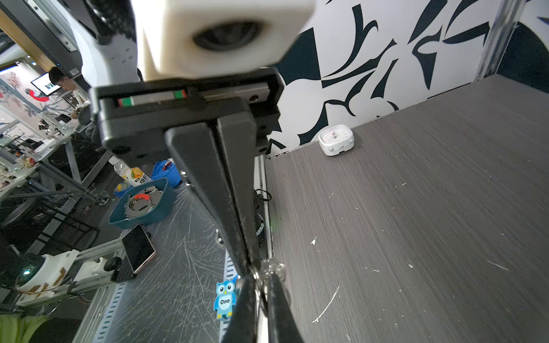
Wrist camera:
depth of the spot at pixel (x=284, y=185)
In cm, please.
58.4 centimetres
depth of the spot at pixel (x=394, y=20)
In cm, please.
50.7 centimetres
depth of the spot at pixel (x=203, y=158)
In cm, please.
9.2 centimetres
